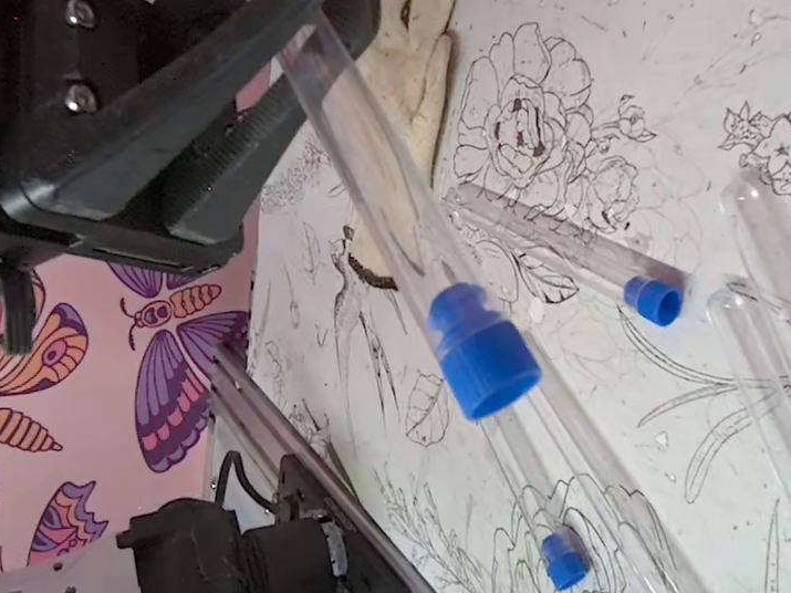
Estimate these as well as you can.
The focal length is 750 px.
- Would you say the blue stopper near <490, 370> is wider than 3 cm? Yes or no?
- No
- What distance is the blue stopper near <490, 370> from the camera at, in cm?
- Approximately 12.7 cm.
